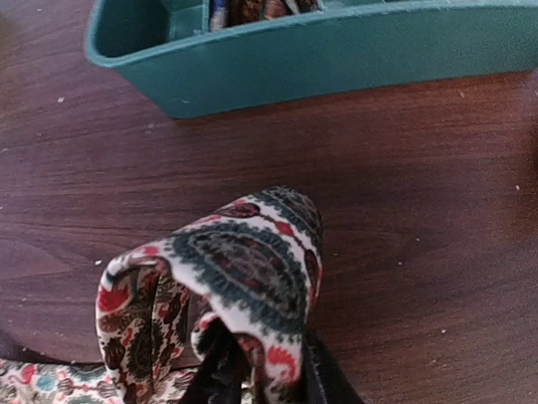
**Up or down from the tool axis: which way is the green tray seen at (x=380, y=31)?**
up

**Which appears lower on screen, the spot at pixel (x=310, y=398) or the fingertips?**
the spot at pixel (x=310, y=398)

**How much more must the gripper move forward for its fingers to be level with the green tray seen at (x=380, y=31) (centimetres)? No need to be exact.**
9 centimetres

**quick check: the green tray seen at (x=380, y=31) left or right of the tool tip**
right

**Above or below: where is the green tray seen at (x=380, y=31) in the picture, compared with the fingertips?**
above

